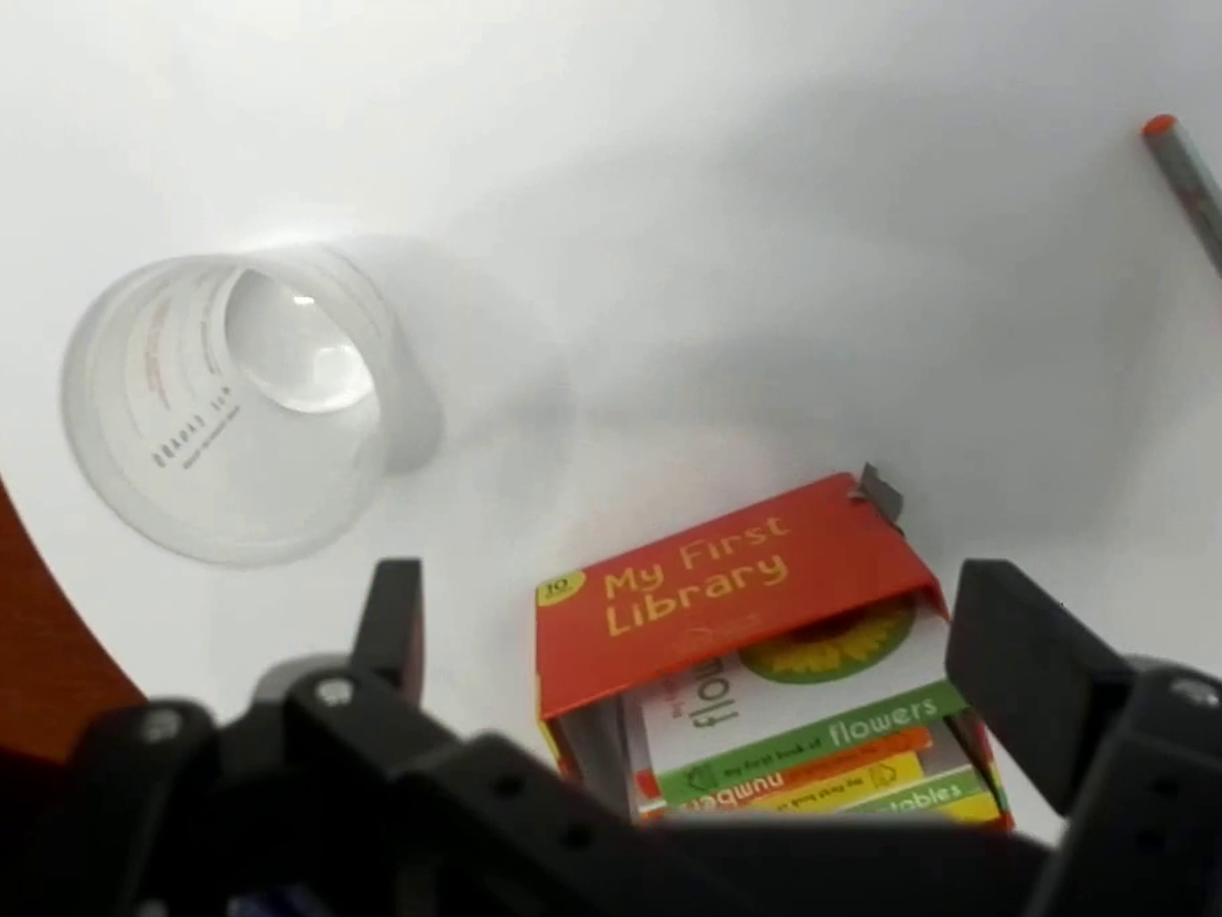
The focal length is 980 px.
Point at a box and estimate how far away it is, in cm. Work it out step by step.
Position in the image: (798, 560)
Edge pixels: (540, 723), (934, 579)
Size in the image = √((934 - 540)² + (723 - 579)²) = 419 px
Physical size ≈ 13.4 cm
Distance from the camera = focal length × physical size / size in the image = 980 × 13.4 / 419 = 31.3 cm
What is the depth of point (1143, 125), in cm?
34.5
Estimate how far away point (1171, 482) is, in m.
0.391
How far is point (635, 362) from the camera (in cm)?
38.5
